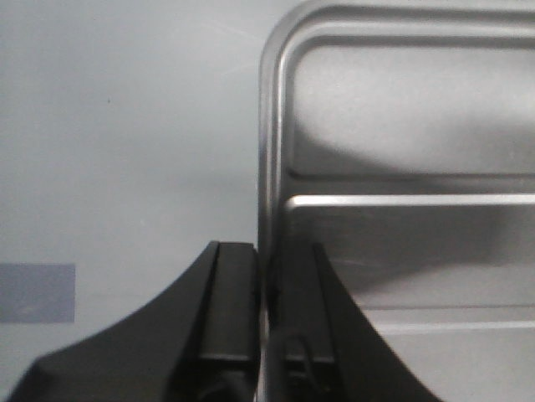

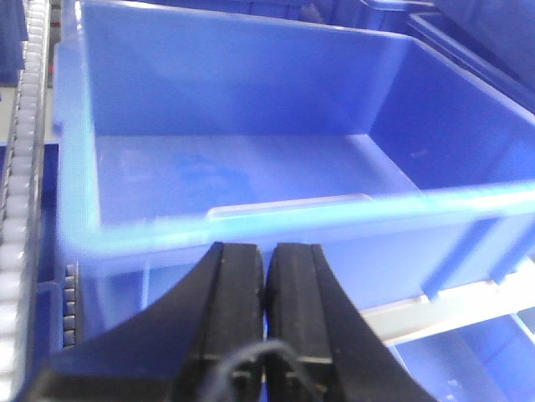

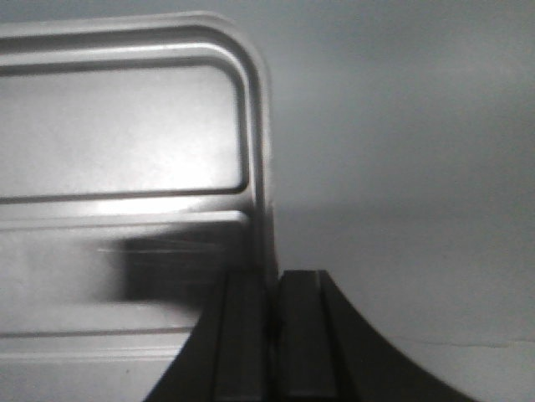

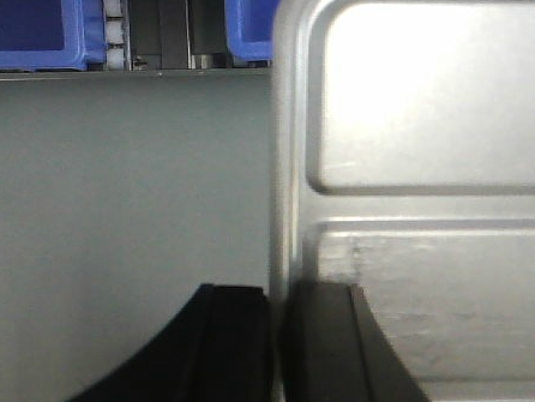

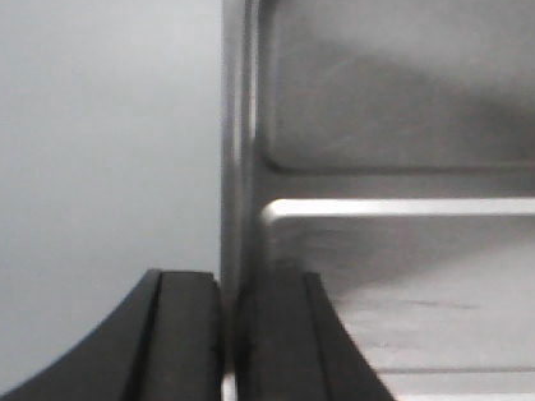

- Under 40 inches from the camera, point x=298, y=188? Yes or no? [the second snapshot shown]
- yes
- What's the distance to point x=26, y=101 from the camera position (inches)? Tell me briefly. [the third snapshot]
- 4.9 inches.
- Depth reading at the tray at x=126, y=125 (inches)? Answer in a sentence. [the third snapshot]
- The tray at x=126, y=125 sits about 4.9 inches away.
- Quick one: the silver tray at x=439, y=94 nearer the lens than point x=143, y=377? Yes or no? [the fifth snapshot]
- no
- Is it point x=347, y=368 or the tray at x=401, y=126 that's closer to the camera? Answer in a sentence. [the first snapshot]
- Point x=347, y=368 is closer.
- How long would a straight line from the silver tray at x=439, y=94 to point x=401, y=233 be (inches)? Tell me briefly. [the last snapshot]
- Around 1.3 inches.
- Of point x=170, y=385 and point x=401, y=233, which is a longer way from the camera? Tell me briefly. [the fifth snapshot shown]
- point x=401, y=233
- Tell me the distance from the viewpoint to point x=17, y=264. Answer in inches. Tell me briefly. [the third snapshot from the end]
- About 5.1 inches.
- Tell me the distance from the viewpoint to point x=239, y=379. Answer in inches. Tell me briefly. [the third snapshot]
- Roughly 2.9 inches from the viewpoint.
